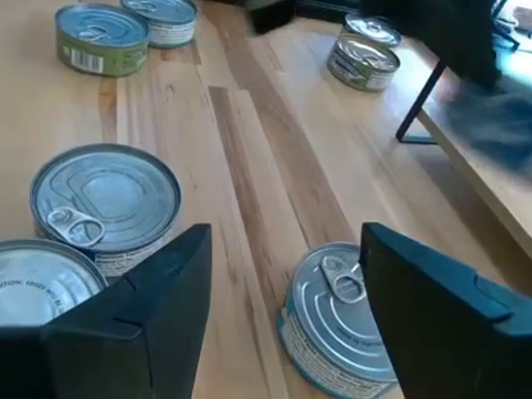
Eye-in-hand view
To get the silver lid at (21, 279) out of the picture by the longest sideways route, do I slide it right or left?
Right
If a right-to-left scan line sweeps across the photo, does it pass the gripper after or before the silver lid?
Before
